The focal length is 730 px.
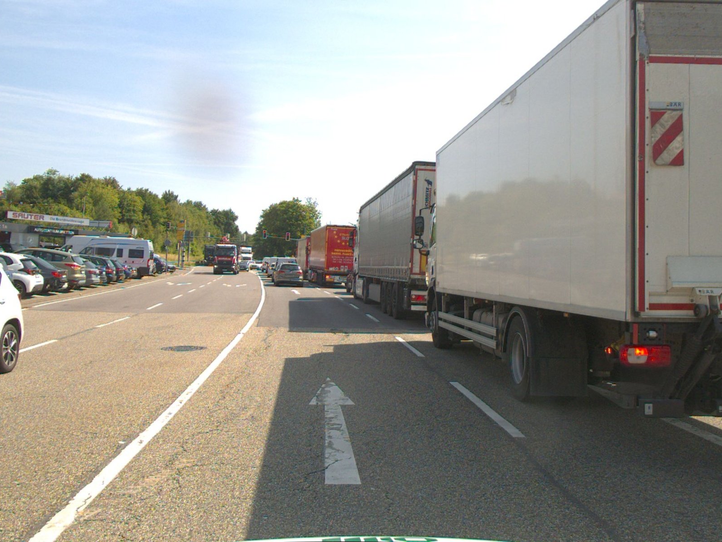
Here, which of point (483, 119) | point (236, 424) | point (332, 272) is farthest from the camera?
point (332, 272)

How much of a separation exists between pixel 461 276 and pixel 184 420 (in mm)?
5908

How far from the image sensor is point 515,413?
779cm

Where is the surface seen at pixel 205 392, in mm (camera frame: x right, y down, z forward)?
(-1864, 1383, 8669)

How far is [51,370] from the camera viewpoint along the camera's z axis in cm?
1029

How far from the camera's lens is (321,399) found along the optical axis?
8.41m

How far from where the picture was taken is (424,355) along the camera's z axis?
12974 millimetres

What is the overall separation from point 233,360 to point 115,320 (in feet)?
28.2

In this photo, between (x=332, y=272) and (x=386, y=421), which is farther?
(x=332, y=272)

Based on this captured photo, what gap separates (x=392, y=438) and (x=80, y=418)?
3137mm

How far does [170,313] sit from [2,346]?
1261cm

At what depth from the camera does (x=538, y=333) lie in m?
8.31

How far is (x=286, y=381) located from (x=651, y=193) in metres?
5.46

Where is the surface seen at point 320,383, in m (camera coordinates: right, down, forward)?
(-0.53, 1.41, 9.57)

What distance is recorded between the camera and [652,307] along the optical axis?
5577 mm

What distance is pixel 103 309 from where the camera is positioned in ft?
75.6

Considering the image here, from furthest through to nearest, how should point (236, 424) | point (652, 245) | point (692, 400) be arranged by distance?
1. point (236, 424)
2. point (692, 400)
3. point (652, 245)

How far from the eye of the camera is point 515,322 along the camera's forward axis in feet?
29.6

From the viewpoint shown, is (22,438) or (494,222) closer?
(22,438)

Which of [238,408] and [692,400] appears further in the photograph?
[238,408]

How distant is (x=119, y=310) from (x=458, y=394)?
16655 millimetres

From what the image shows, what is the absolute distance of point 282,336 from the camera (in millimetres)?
15700

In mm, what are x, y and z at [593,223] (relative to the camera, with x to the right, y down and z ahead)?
(2055, -401, 6514)
